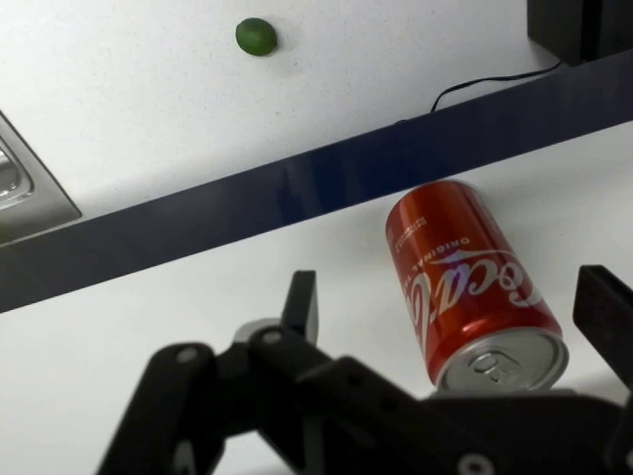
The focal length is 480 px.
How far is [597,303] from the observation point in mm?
140

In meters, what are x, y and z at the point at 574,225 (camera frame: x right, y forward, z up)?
(0.153, 0.275, 0.007)

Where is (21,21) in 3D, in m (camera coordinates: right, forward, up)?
(-0.454, 0.788, 0.334)

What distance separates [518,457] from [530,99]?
0.248 meters

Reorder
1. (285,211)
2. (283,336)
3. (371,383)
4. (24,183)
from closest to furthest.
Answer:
(371,383) → (283,336) → (285,211) → (24,183)

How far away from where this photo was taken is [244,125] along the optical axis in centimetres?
91.6

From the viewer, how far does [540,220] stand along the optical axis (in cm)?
27.0

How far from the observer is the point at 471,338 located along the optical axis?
0.178 m

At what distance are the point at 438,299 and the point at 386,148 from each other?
11.8 centimetres

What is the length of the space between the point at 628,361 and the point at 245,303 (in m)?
0.201

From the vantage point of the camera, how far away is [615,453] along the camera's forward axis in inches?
2.69

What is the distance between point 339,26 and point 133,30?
0.333 metres

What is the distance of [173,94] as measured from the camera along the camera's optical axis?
2.867 ft

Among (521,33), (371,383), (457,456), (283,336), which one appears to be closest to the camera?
(457,456)

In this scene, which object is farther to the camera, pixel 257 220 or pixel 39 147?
pixel 39 147

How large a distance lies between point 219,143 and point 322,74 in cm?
23.4

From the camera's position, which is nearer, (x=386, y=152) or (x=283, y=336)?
(x=283, y=336)

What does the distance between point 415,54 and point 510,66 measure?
0.605 feet

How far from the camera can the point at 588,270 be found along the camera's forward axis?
0.145 meters

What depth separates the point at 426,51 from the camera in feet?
2.785

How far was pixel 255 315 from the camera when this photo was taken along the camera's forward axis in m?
0.288

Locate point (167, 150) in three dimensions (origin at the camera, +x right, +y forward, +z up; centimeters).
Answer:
(-27.9, 94.1, 16.4)

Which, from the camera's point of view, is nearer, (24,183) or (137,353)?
(137,353)
